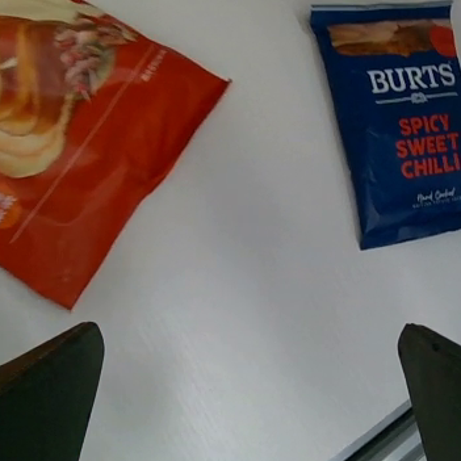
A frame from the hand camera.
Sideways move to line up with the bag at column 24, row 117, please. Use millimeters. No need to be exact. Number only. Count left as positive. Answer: +134
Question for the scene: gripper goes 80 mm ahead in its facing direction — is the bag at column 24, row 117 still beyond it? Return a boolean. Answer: true
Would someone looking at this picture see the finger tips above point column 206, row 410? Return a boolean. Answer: true
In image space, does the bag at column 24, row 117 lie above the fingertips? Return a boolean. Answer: true
